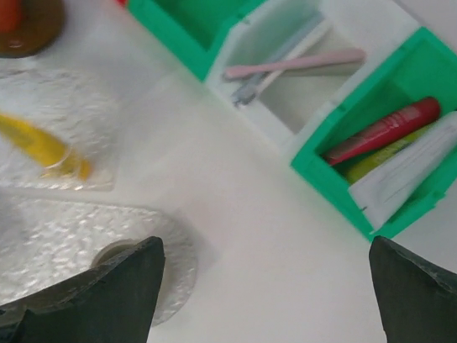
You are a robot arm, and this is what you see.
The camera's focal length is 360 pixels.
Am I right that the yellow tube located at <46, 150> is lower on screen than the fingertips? No
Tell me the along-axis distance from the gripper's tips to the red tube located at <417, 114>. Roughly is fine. Roughly 22 cm
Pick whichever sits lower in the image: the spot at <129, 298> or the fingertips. The spot at <129, 298>
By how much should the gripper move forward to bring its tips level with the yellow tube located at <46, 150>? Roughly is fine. Roughly 12 cm
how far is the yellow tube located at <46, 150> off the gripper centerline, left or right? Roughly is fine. Left: 17 cm
